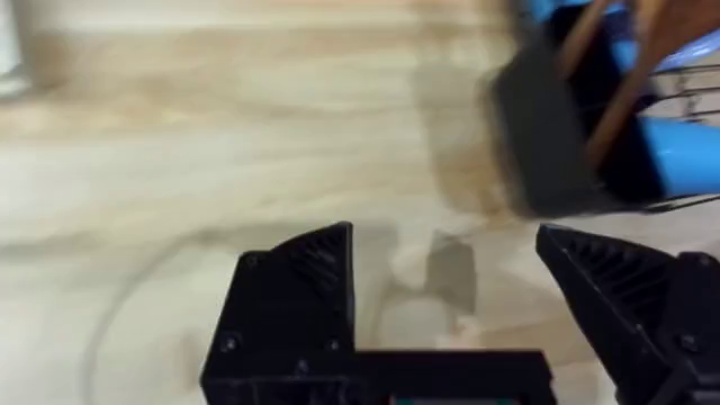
how far away is the caddy at <545, 152> from the camera in this shot
In cm, please. -> 32.8cm
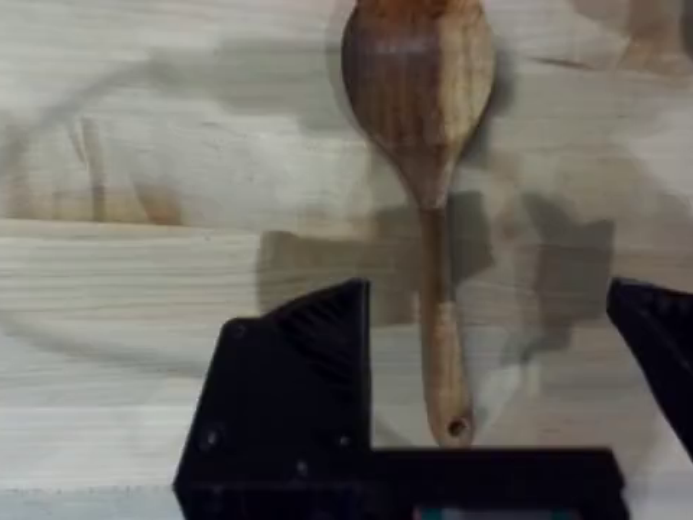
how far away is the table at <85, 318> from the camera in this shot
In cm, please. -> 25.4cm
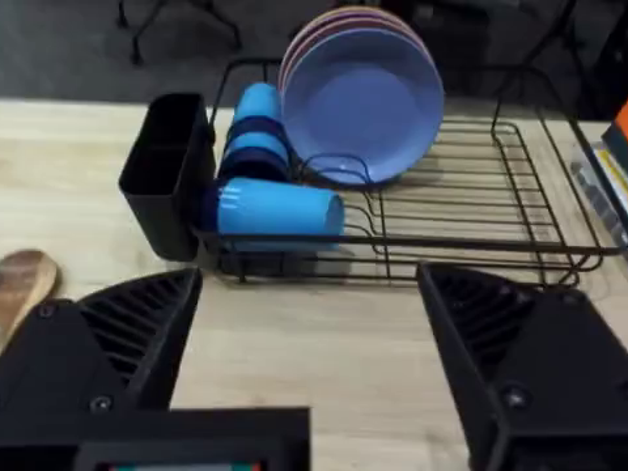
how far away is pixel <101, 255> from the camera in this shot
In cm, please. -> 51.5cm
